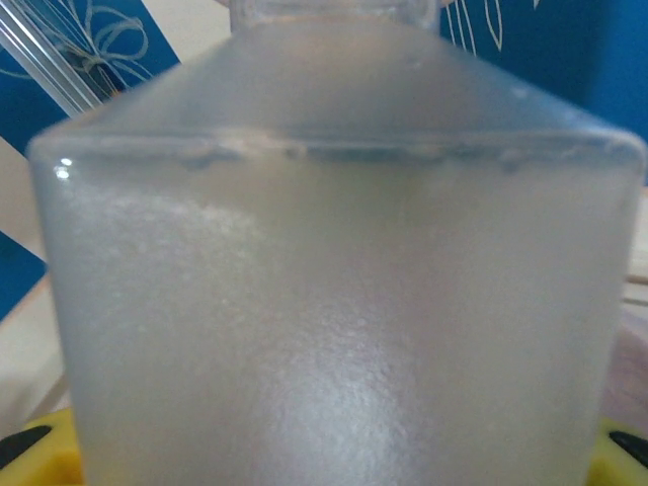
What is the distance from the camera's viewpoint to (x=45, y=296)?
66.7 centimetres

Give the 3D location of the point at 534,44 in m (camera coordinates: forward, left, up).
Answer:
(0.307, -0.165, 0.155)

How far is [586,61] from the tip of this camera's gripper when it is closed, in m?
0.335

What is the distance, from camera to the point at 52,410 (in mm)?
649

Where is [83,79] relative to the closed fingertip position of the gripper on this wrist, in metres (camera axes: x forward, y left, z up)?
(0.541, 0.386, 0.297)

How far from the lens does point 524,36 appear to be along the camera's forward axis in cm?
30.6

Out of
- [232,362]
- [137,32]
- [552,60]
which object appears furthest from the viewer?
[137,32]

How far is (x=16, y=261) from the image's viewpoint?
626 millimetres

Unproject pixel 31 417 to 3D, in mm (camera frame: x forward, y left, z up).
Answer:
(657, 484, -291)

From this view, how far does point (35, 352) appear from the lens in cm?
66.8

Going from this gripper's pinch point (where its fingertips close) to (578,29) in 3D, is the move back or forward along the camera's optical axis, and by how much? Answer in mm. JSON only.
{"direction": "forward", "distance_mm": 193}

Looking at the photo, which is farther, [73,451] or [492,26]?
[492,26]

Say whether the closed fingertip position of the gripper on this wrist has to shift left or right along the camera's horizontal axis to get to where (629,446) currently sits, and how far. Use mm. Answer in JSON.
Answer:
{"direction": "right", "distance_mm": 45}

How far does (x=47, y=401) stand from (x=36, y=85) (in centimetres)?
51.8

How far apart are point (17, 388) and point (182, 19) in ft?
2.094

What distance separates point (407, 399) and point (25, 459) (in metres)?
0.054

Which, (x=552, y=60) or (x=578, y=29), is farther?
(x=552, y=60)

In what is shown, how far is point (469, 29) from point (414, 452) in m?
0.351

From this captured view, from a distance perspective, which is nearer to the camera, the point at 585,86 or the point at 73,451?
the point at 73,451

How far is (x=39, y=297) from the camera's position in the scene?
66.1 centimetres

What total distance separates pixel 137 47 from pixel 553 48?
1.589 feet

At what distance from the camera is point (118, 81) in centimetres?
59.7

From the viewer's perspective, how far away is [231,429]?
0.054 metres

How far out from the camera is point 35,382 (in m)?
0.675

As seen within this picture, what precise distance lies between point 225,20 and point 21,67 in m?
0.392

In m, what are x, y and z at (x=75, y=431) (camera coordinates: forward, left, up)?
(0.062, 0.039, -0.030)

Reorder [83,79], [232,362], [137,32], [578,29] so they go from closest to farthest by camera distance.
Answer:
[232,362], [578,29], [137,32], [83,79]
